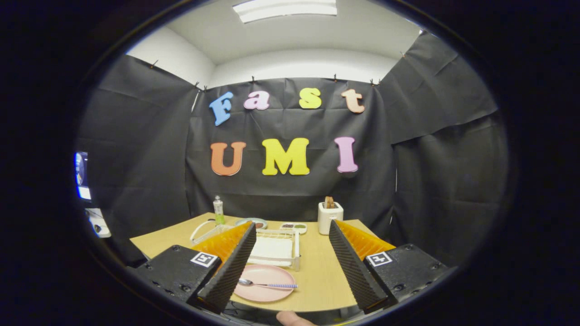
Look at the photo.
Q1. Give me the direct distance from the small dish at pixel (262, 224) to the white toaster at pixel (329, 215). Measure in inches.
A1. 16.0 inches

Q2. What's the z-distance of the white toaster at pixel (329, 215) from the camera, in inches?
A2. 27.1 inches

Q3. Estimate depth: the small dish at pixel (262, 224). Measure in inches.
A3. 31.6 inches

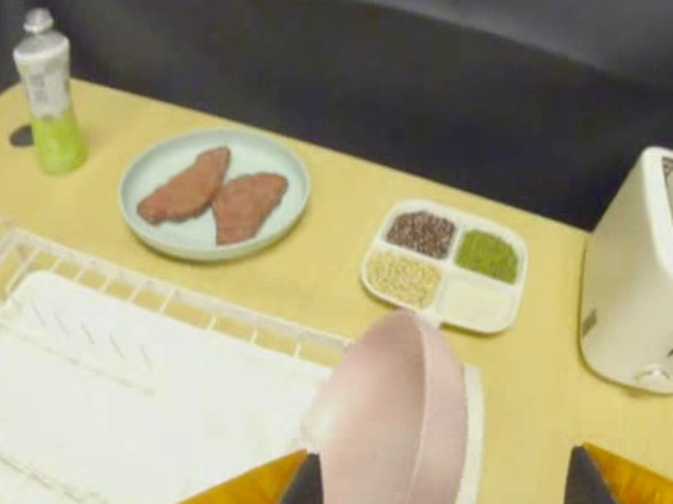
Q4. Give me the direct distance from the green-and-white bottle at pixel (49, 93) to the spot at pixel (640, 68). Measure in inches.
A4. 26.3 inches

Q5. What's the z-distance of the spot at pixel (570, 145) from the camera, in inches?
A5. 24.8 inches

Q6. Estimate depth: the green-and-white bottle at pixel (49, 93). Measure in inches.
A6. 19.8 inches

